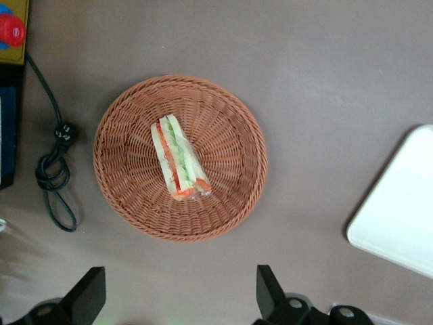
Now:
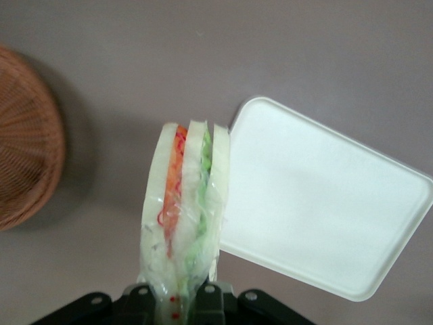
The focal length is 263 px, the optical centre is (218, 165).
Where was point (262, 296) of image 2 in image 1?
on the gripper
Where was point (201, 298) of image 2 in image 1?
on the gripper
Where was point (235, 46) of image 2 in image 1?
[411, 79]
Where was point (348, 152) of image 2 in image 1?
out of view
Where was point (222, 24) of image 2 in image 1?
[402, 60]
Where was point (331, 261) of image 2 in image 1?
out of view
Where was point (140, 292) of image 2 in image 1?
on the gripper
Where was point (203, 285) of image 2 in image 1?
on the gripper
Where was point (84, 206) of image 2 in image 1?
[257, 216]
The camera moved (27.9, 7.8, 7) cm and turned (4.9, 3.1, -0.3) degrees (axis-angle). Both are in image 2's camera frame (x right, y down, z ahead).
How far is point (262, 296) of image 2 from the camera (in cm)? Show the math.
In image 1: it moves with the camera, so can't triangulate
Depth ~ 10.6 cm
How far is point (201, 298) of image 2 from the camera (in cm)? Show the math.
In image 1: it moves with the camera, so can't triangulate
Depth ~ 10.8 cm
